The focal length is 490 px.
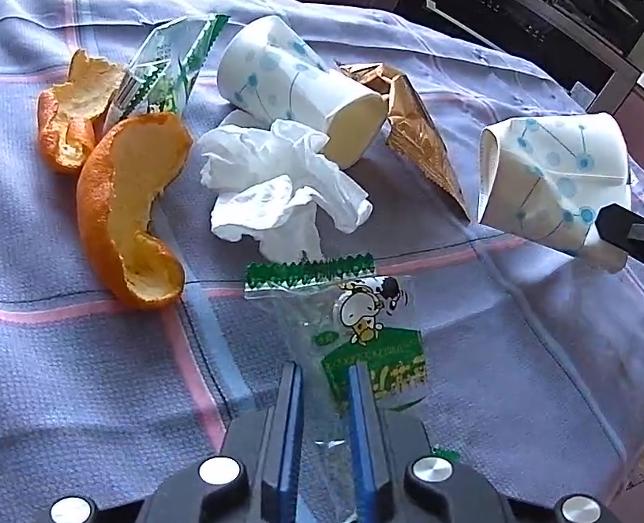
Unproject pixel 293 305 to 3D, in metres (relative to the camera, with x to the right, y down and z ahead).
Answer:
(-0.008, 0.012, 0.129)

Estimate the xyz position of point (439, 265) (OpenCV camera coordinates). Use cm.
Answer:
(5.8, 0.2, 23.3)

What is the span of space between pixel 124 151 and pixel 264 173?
0.054 metres

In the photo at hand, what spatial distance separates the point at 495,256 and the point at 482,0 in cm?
146.1

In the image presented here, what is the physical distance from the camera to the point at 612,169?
0.207 metres

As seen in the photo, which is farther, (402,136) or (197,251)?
(402,136)

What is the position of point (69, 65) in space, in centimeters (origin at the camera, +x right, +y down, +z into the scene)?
(-13.5, -10.4, 21.9)

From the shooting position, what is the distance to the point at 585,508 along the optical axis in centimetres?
6.3

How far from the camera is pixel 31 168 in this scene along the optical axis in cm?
17.0

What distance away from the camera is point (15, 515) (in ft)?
0.304

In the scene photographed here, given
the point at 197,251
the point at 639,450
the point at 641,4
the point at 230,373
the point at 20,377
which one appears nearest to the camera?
the point at 20,377

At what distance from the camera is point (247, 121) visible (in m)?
0.235

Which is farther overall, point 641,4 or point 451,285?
point 641,4

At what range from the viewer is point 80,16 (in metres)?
0.252

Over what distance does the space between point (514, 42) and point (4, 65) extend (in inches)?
61.59

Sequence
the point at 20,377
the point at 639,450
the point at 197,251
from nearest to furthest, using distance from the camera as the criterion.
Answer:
1. the point at 20,377
2. the point at 197,251
3. the point at 639,450

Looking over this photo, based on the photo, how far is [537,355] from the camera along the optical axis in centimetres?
21.7

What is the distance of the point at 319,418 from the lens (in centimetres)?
13.2

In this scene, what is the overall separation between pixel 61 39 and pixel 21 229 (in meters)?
0.155

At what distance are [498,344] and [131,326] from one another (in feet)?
0.517

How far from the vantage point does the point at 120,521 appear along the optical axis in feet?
0.230

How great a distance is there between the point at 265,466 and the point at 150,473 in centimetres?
5.7
